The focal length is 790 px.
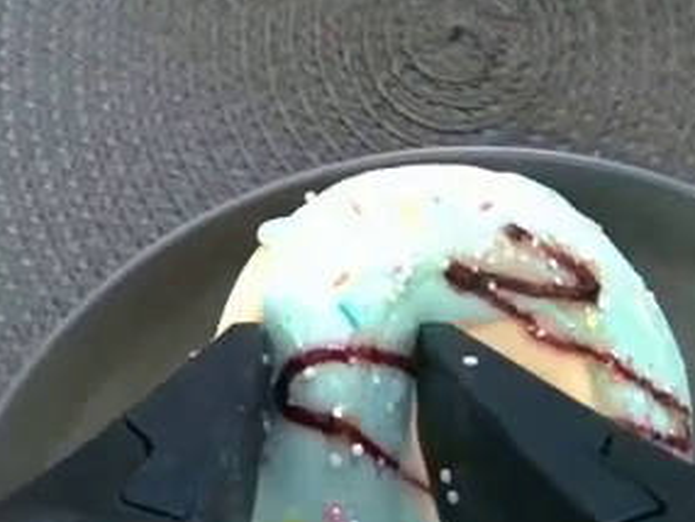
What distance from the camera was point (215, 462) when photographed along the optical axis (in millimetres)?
70

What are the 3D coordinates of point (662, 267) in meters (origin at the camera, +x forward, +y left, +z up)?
(0.159, -0.059, -0.001)

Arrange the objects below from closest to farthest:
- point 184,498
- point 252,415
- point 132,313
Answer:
point 184,498 → point 252,415 → point 132,313

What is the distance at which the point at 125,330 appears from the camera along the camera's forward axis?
0.155 m

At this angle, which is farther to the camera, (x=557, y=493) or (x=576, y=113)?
(x=576, y=113)

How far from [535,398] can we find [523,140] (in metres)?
0.092

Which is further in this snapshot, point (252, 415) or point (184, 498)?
point (252, 415)

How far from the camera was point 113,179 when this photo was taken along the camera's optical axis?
6.37 inches

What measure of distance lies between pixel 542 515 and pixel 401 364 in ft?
0.120

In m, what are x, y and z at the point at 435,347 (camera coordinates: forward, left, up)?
(0.098, -0.010, -0.010)

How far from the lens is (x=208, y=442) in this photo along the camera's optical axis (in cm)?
7.0

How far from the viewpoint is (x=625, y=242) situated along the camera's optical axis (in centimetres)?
15.7

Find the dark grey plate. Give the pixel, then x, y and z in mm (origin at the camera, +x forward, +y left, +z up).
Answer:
(74, 386), at (154, 55, -25)

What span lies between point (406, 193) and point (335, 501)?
4.1 cm

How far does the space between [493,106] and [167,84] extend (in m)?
0.069

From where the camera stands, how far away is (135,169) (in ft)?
0.531

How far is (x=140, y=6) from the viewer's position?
16.5cm

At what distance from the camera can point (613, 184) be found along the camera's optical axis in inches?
6.06
